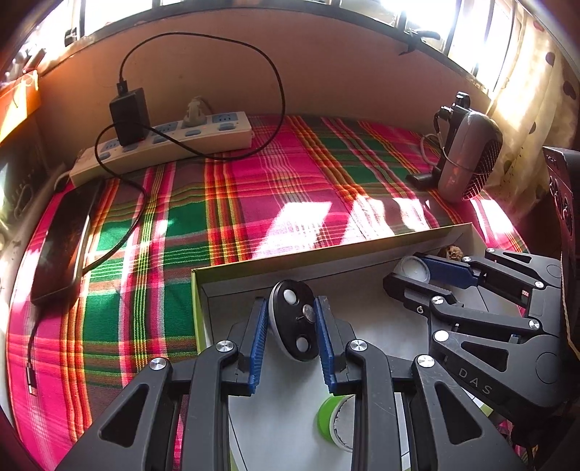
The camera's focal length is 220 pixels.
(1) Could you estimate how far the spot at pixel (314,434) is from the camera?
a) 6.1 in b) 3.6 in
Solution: b
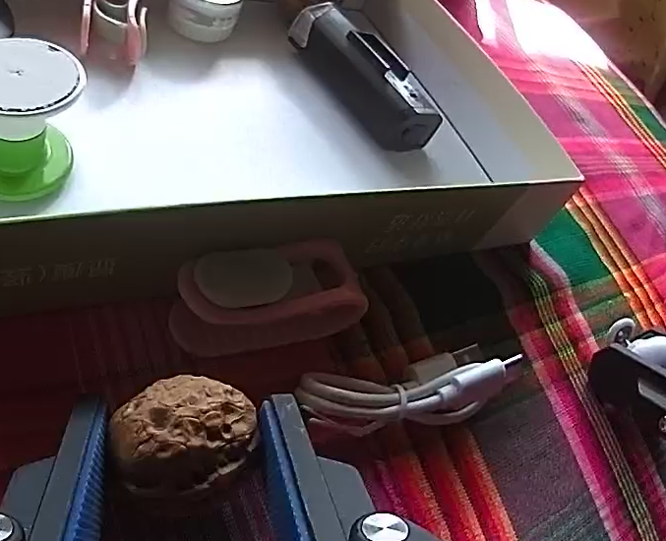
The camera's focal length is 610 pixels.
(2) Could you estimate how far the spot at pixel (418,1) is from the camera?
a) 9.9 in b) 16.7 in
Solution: a
